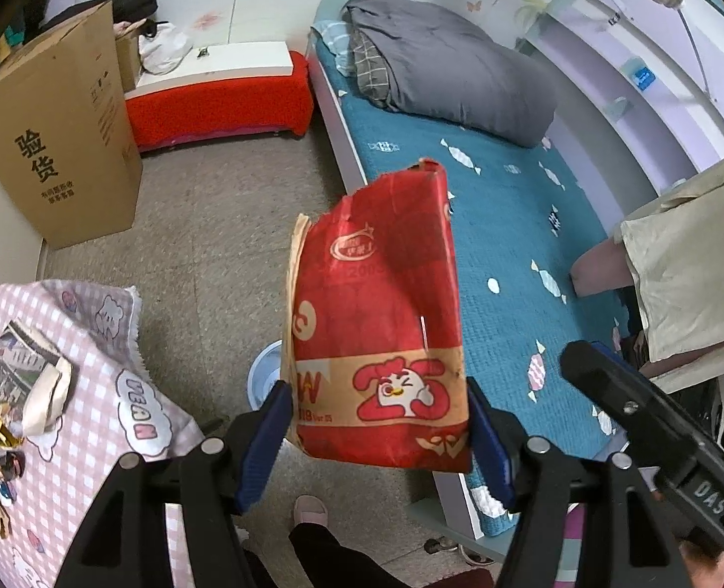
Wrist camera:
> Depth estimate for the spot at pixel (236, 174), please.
115.1 centimeters
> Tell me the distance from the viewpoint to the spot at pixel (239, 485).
6.1 centimeters
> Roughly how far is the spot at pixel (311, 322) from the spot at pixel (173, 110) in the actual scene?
127.5 centimeters
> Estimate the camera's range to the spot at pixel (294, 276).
13.0 centimeters
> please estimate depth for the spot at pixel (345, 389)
10.6 centimeters
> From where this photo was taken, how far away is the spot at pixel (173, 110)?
87.1 centimeters
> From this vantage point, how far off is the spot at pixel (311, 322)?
11.9 centimeters
